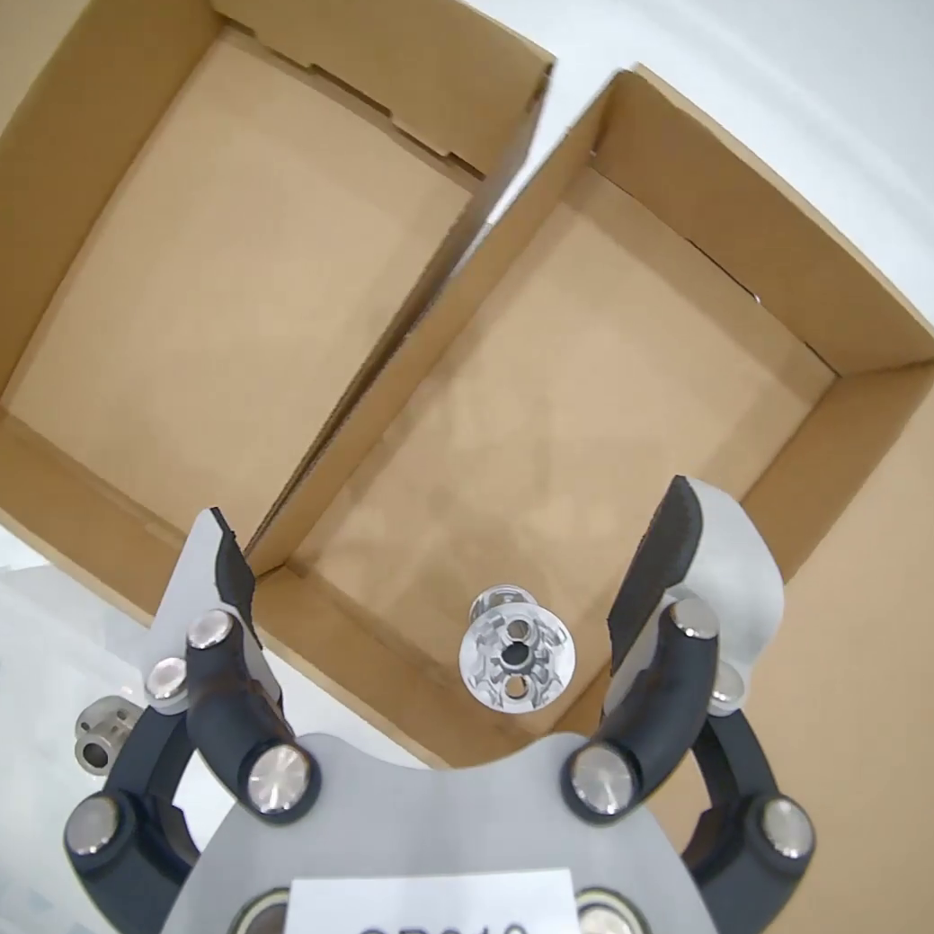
Which is nearest the camera out of the silver toothed metal hub and the open brown cardboard box? Answer in a sentence. The silver toothed metal hub is the nearer one.
Before I do anything, I need to know how wide the silver toothed metal hub is. Tell me briefly. Around 57 millimetres across.
